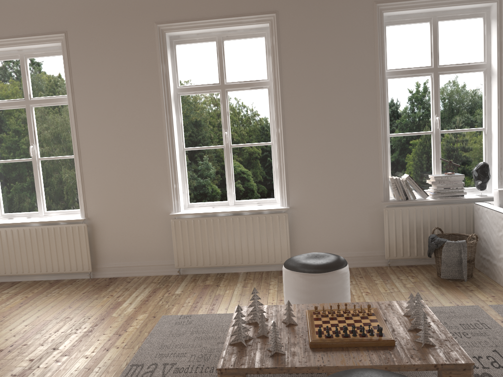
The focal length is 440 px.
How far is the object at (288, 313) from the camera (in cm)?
252.9
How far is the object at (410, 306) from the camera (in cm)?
252.2
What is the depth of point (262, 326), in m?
2.37
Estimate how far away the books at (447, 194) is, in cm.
440.4
